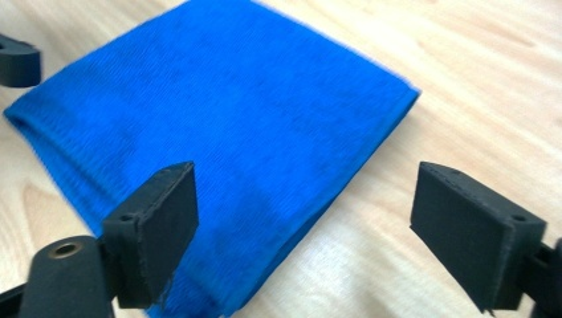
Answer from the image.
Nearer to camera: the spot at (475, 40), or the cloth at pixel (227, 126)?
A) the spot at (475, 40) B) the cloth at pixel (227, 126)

B) the cloth at pixel (227, 126)

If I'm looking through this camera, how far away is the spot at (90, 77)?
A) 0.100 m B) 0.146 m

B) 0.146 m

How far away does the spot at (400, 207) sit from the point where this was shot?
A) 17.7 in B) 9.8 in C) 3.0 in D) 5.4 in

D) 5.4 in

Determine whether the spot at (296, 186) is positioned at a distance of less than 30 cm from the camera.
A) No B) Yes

B) Yes

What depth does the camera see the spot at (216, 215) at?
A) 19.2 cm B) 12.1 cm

B) 12.1 cm

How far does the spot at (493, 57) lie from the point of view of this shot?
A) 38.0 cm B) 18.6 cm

B) 18.6 cm

